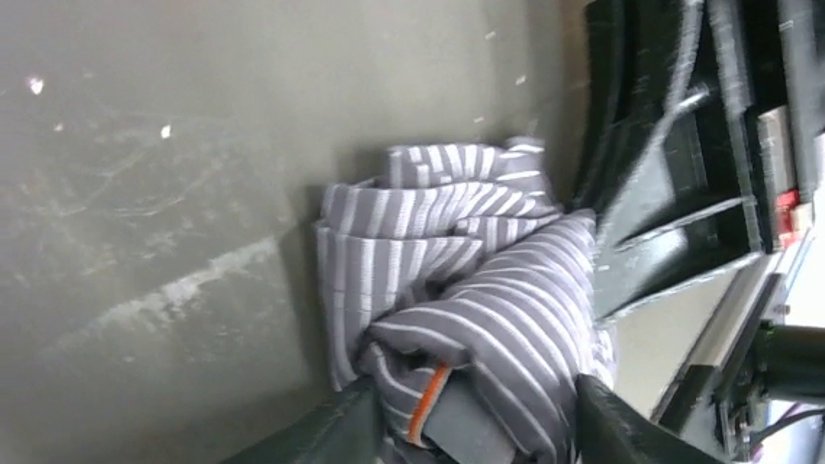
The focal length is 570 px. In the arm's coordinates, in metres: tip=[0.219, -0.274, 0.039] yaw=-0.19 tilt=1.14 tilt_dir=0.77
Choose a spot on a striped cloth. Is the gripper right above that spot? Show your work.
Striped cloth: at (455, 266)
Going straight down, the gripper lands at: (475, 389)
Offset right in the image: about 0.007 m (as if seen from straight overhead; perspective puts the point's pixel left of the landing spot)
Offset up in the image: about 0.033 m
Image right, in the arm's axes = (cos(yaw), sin(yaw)) = (cos(-0.19), sin(-0.19)) = (0.982, -0.189)
Image up, in the arm's axes = (-sin(yaw), cos(yaw)) = (0.189, 0.982)
Move = offset right * image right + offset up * image up = 0.007 * (0.982, -0.189) + 0.033 * (0.189, 0.982) = (0.013, 0.031) m
Goal = tip + move = (0.219, -0.274) + (0.013, 0.031) = (0.232, -0.243) m
Distance to move = sqrt(0.013^2 + 0.031^2) = 0.034 m
Lined up (within 0.02 m)? 0.034 >= 0.02, so no
